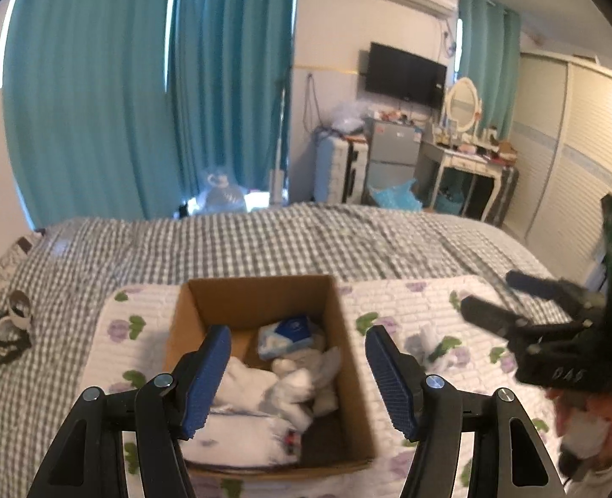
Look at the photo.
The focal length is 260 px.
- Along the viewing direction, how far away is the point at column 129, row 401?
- 6.0 cm
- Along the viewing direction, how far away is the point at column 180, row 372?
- 7.7 cm
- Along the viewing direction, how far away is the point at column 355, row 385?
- 22.2 cm
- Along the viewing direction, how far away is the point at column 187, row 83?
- 156.4 cm
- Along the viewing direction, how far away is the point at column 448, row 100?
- 176.9 cm
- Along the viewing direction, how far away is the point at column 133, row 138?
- 113.1 cm
